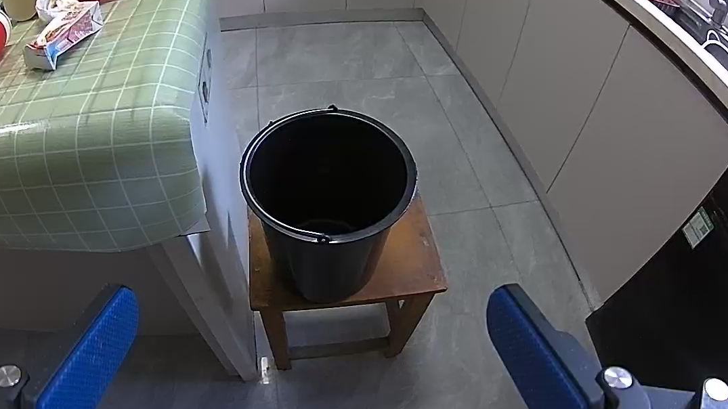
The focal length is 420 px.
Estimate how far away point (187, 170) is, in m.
0.354
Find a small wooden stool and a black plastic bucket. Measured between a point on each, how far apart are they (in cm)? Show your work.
Small wooden stool: at (416, 275), depth ≈ 71.5 cm
Black plastic bucket: at (326, 202), depth ≈ 75.7 cm
Difference across the image ≈ 20.8 cm
Depth difference = 75.7 − 71.5 = 4.2 cm
Straight-line distance = √(difference across the image² + depth difference²) = √(20.8² + 4.2²) = 21.2 cm
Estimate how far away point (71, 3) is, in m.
0.470
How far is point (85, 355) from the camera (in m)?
0.082
